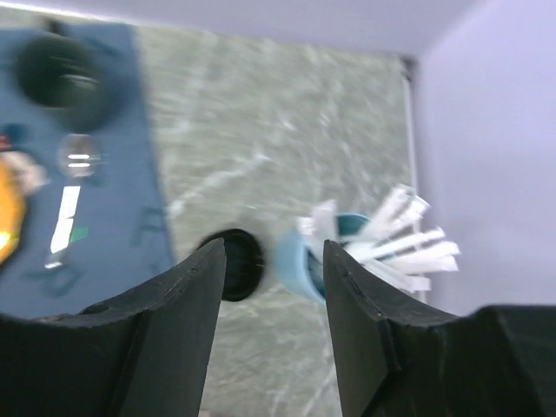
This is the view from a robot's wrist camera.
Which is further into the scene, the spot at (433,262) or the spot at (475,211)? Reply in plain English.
Of the spot at (433,262) and the spot at (475,211), the one farther from the camera is the spot at (475,211).
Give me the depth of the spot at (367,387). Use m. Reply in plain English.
The estimated depth of the spot at (367,387) from the camera is 0.070 metres.
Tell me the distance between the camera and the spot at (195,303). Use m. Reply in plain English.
In camera coordinates, the spot at (195,303) has a depth of 0.102 metres.
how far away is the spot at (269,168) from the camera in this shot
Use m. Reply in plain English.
Along the camera's viewing axis, the spot at (269,168) is 0.516 metres out.
